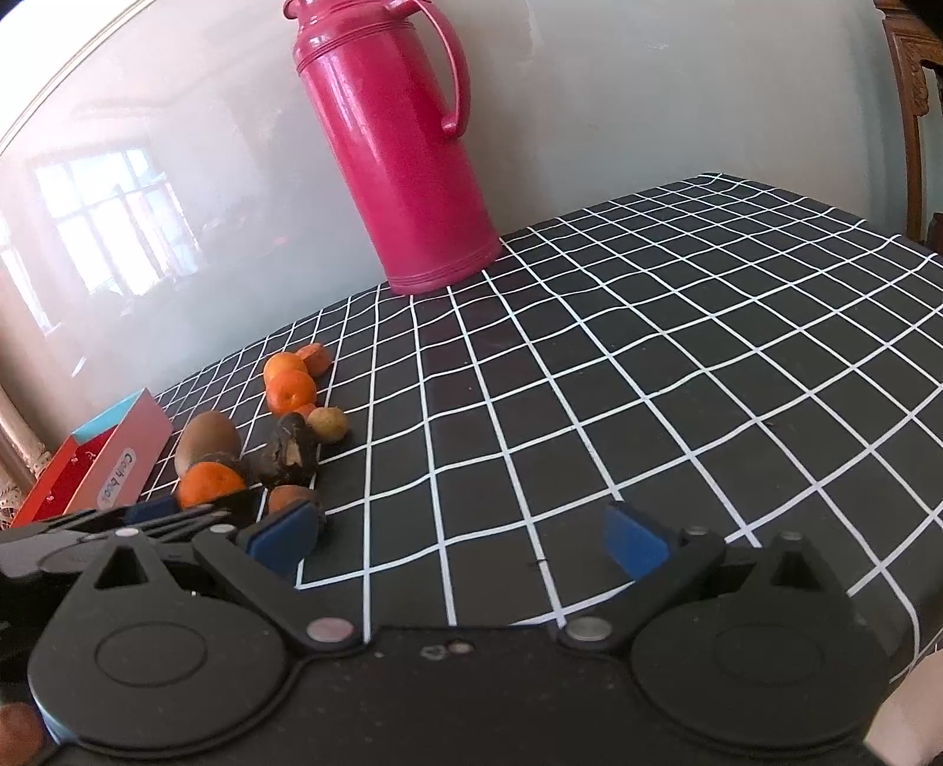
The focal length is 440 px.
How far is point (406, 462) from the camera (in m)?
0.239
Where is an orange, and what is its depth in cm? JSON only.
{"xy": [204, 482], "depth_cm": 21.2}
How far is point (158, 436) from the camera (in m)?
0.374
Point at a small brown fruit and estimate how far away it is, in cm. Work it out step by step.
Pixel: (329, 423)
Endpoints: (318, 407), (341, 440)
Apparent span = sqrt((341 - 318)^2 + (440 - 407)^2) = 40 px
True span: about 2.5 cm
Distance = focal length * true span / apparent span = 440 * 2.5 / 40 = 27.5 cm
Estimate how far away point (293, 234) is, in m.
0.487
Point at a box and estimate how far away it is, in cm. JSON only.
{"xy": [103, 466], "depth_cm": 28.1}
